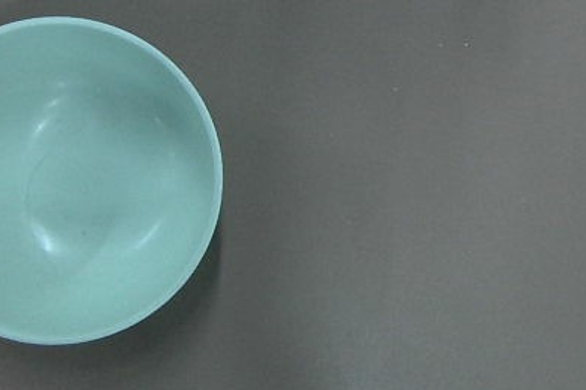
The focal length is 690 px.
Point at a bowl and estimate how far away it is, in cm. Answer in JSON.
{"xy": [60, 157], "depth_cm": 33.3}
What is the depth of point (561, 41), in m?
0.357
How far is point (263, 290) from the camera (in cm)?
34.4
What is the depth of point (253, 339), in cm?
34.3
